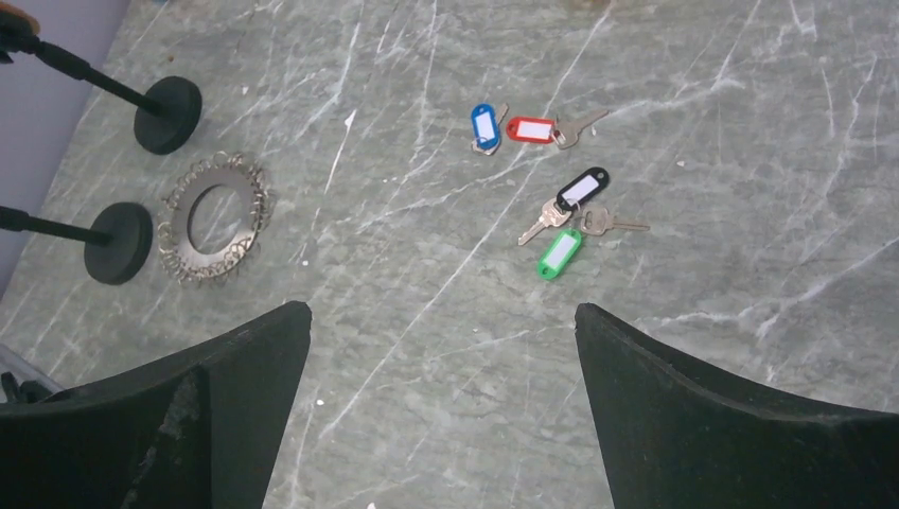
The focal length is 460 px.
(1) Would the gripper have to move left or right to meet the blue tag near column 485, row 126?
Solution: right
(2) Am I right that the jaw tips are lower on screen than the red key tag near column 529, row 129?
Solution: yes
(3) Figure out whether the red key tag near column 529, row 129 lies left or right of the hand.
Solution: right
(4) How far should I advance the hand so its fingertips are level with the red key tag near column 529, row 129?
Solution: 11 inches
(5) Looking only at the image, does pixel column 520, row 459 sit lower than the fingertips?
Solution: yes
